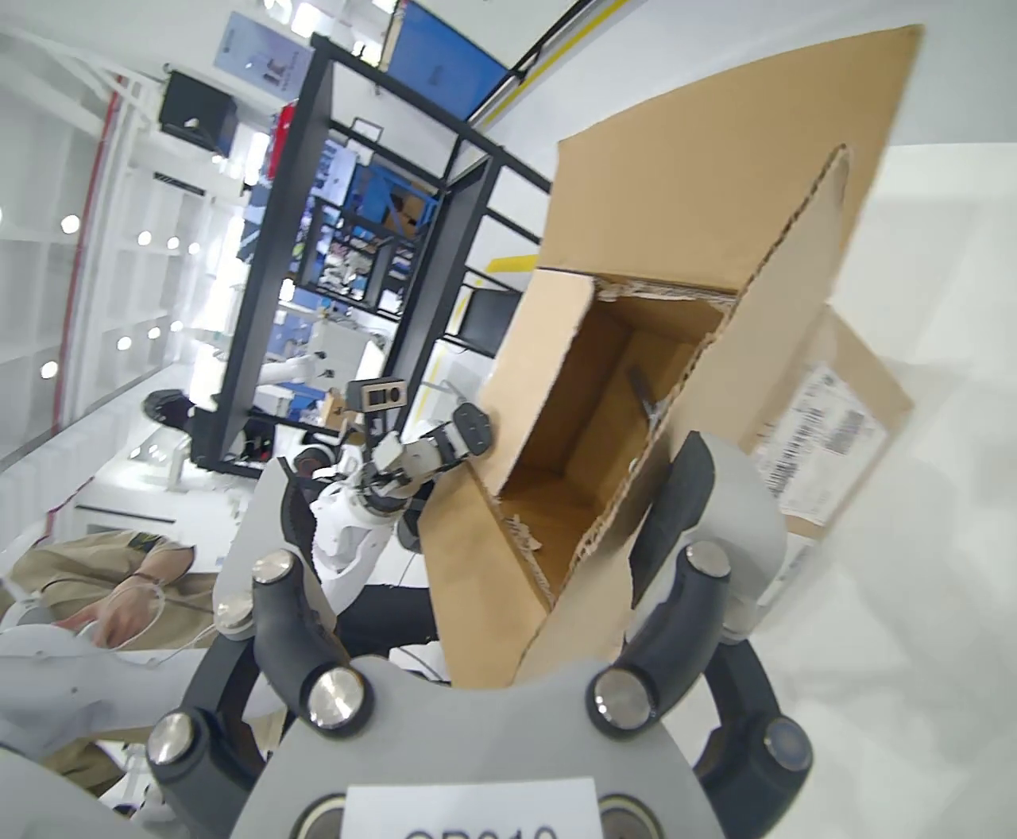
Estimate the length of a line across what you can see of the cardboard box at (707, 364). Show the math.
Actual size ≈ 32.6 cm
Edges: (523, 295), (892, 433)
Apparent size = √((892 − 523)² + (433 − 295)²) = 394 px
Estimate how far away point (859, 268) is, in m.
0.288
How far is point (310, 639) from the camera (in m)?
0.070
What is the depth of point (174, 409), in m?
1.332
